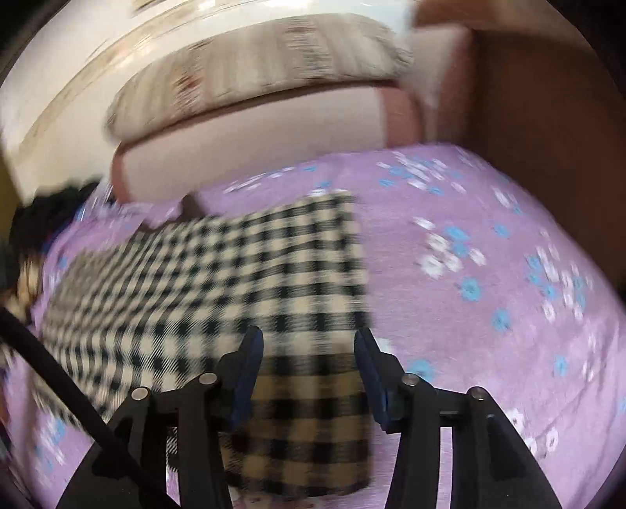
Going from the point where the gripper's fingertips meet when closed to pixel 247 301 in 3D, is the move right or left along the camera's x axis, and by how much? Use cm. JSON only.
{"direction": "left", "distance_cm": 5.2}

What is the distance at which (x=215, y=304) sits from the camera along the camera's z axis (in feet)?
0.64

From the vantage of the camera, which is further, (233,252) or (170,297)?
(233,252)

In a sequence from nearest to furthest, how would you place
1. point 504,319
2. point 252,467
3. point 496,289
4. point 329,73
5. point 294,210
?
point 252,467 → point 504,319 → point 496,289 → point 294,210 → point 329,73

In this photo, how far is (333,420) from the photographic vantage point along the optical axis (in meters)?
0.12

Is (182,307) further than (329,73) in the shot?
No

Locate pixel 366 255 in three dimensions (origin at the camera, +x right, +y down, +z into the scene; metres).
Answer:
(0.061, -0.015, 0.252)

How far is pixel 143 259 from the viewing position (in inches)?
10.68

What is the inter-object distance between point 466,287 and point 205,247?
11.25 inches

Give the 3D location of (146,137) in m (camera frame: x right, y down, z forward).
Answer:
(-0.384, -0.313, 0.408)

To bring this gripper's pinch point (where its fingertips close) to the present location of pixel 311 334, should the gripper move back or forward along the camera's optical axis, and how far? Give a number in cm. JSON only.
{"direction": "forward", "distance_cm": 3.0}

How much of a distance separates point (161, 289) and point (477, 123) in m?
0.72

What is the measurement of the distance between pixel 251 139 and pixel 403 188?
0.32 m

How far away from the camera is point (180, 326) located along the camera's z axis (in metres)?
0.17

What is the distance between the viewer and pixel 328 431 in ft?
0.39

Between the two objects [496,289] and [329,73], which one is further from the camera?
[329,73]

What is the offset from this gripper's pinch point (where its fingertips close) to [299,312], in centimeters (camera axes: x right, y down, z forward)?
(-0.9, -0.6, 4.4)

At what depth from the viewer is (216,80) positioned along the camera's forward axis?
35.5 cm

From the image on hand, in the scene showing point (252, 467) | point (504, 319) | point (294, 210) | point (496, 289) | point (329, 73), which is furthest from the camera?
point (329, 73)

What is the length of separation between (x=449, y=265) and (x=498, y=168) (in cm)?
39.2

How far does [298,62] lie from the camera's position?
0.35 m

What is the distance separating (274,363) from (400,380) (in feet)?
0.32

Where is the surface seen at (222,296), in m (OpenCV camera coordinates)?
(-0.077, 0.024, 0.203)

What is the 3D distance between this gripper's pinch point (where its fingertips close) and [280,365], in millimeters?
40

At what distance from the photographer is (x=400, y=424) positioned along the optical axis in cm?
6.3

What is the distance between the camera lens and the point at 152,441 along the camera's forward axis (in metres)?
0.05

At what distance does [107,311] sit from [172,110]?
423 millimetres
